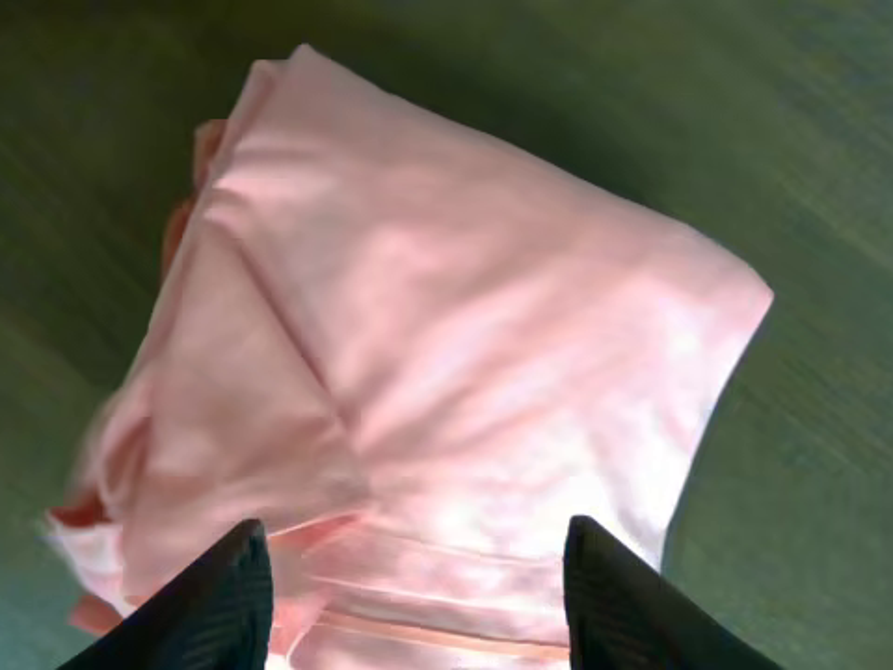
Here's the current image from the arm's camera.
The side offset from the fingertips to the pink cloth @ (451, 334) works out to one centimetre to the right.
Along the tool axis, the pink cloth sits beyond the tool tip by twelve centimetres.
